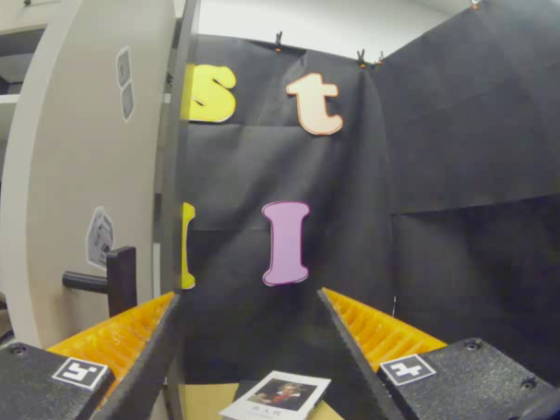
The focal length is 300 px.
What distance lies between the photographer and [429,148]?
0.881m

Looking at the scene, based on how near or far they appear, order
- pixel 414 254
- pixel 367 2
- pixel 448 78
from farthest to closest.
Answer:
pixel 367 2 > pixel 414 254 > pixel 448 78

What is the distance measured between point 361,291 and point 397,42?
4.612 feet

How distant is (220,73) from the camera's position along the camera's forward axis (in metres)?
0.889

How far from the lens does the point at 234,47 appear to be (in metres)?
0.936

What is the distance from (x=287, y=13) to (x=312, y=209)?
108.9cm

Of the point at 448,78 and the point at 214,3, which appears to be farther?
the point at 214,3

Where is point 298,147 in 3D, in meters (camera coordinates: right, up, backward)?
(0.064, 0.234, -0.960)

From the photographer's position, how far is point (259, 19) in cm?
107.0

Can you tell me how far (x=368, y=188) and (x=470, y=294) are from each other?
0.560 metres

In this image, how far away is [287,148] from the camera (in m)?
0.939

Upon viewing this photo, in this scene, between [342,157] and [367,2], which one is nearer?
[342,157]

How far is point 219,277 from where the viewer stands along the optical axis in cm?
85.9

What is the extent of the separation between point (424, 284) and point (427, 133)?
58.3 centimetres

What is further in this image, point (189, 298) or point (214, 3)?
point (214, 3)

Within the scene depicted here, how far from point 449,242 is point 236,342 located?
0.775 meters

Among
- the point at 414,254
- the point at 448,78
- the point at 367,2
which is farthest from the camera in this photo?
the point at 367,2

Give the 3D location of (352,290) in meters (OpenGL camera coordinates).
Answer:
(0.265, -0.327, -1.003)

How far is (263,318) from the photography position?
0.908 metres

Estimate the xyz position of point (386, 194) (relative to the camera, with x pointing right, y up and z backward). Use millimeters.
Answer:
(390, 56, -1032)

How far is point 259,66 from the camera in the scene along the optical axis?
0.974 m

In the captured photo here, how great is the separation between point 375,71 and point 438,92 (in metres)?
0.349

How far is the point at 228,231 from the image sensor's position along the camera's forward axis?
87.0 cm
